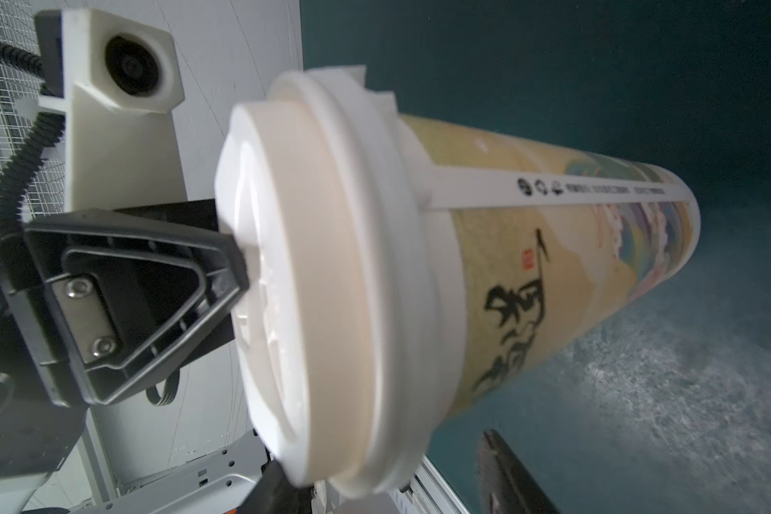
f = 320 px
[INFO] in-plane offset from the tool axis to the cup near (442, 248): 0.009 metres right, 0.067 metres up.
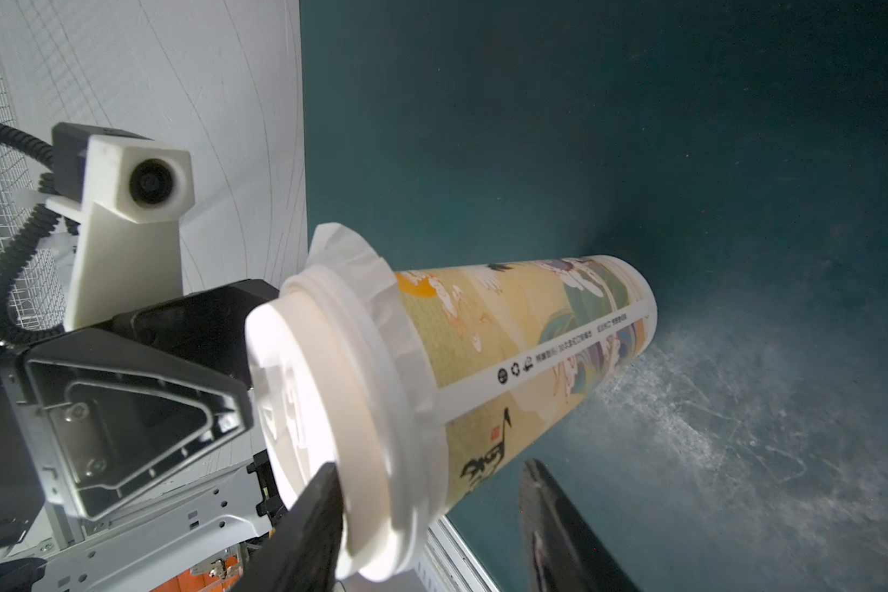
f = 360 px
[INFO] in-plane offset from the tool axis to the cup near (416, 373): 0.001 metres left, 0.028 metres up.
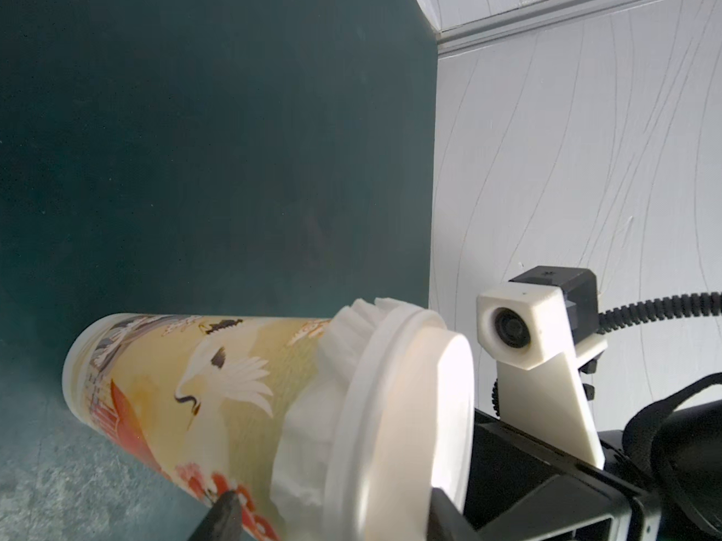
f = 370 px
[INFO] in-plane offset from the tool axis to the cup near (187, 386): 0.048 metres left, 0.011 metres up.
